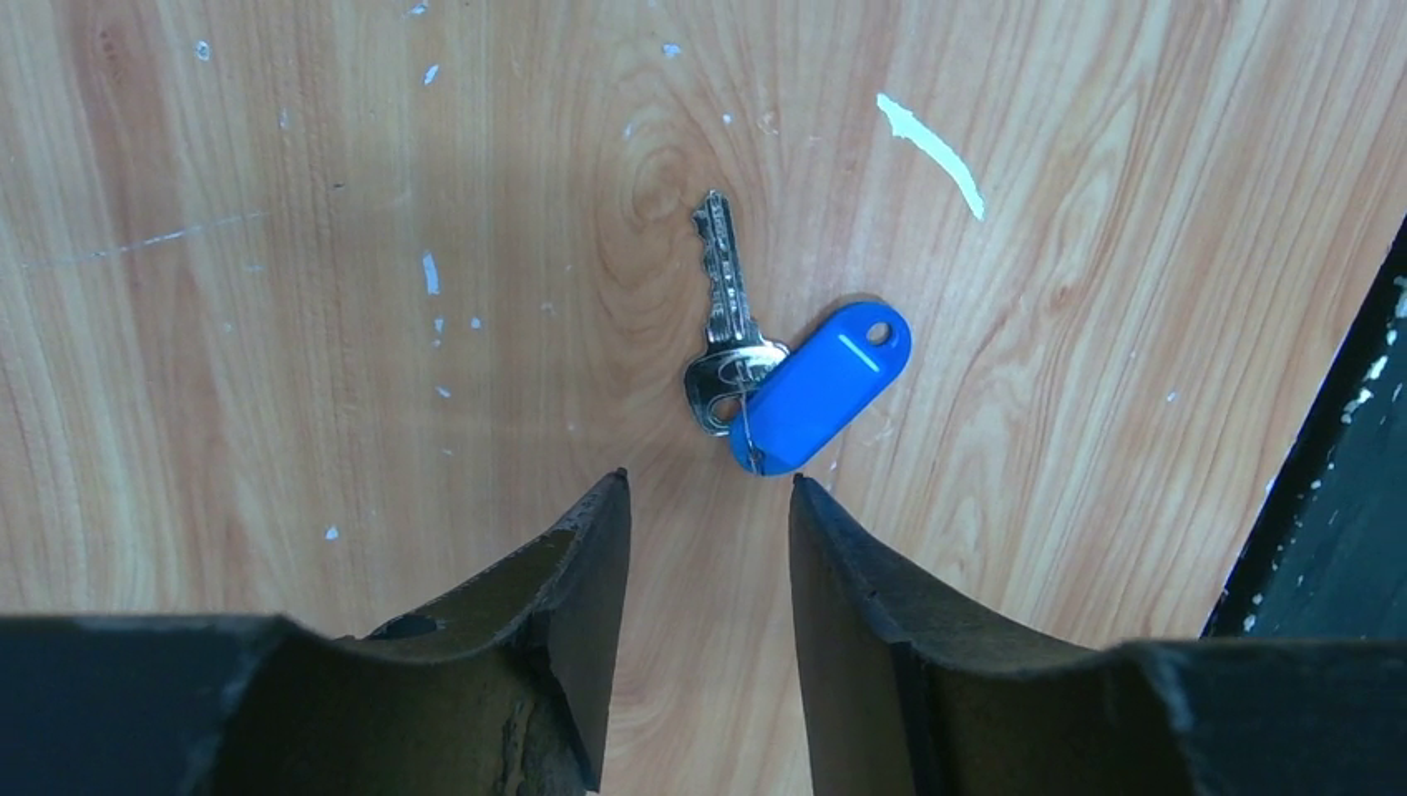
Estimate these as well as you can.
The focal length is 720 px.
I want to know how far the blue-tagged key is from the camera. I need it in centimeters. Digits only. 15.7
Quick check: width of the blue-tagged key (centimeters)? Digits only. 2.0
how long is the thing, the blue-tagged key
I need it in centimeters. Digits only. 4.8
